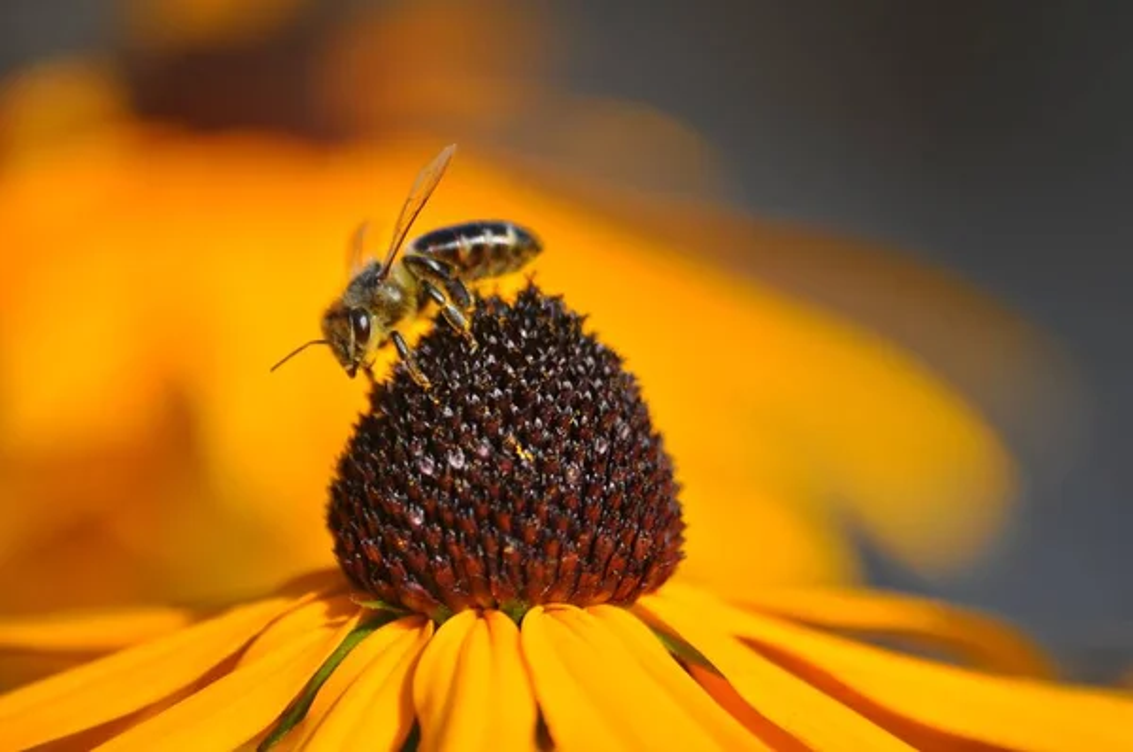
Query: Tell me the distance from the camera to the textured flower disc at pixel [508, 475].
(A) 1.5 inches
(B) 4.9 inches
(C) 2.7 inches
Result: (B)
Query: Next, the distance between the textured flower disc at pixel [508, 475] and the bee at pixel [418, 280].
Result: 0.6 inches
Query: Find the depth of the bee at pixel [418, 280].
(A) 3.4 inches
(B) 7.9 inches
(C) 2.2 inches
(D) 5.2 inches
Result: (D)
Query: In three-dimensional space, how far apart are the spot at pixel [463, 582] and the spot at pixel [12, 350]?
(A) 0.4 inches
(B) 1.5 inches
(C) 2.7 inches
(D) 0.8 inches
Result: (C)
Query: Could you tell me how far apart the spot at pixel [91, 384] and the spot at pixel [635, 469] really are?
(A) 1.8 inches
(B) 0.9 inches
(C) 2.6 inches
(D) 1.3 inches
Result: (C)
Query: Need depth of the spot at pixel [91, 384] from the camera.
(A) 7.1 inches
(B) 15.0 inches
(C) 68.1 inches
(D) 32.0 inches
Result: (A)
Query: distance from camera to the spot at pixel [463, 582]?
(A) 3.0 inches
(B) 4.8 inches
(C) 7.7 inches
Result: (B)
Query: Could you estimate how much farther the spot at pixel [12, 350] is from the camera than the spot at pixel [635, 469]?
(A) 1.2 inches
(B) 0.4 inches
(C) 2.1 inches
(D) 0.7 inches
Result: (C)
